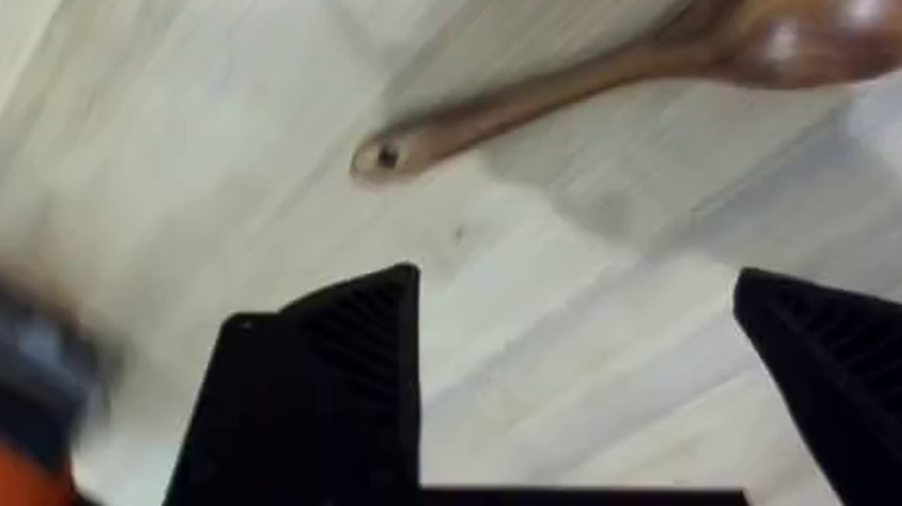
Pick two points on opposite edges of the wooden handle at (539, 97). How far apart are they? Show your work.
True size ≈ 15.0 cm
Edge pixels: (352, 168), (667, 49)
Size in the image = √((667 − 352)² + (168 − 49)²) = 337 px
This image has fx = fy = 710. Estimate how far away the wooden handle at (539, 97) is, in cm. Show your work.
Distance from the camera = focal length × true size ÷ size in the image = 710 × 15.0 ÷ 337 = 31.6 cm
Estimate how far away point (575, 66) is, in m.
0.303
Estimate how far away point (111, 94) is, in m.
0.356
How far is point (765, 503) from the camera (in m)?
0.400
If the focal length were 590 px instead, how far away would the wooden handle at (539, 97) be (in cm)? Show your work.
Distance from the camera = focal length × true size ÷ size in the image = 590 × 15.0 ÷ 337 = 26.3 cm
